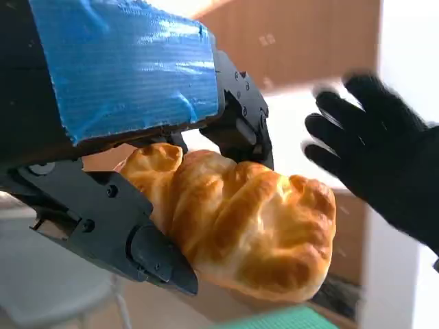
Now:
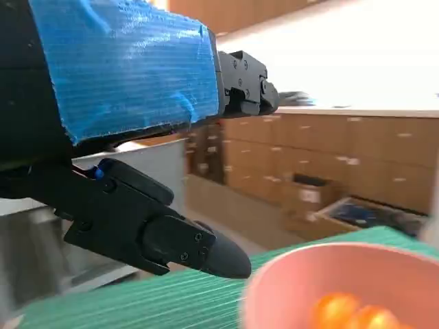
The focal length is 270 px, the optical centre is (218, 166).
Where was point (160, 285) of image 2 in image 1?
out of view
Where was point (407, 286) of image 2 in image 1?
out of view
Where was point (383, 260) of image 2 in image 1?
out of view
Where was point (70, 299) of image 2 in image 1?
out of view
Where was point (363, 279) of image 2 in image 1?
out of view
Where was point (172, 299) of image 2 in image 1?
out of view
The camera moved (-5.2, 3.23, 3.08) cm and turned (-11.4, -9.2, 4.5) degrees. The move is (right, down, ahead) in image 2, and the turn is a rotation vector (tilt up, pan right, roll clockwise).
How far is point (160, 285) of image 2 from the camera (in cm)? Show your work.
In image 1: out of view, so can't triangulate
Depth ~ 36.9 cm
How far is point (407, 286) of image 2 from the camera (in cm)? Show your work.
In image 1: out of view, so can't triangulate
Depth ~ 25.5 cm
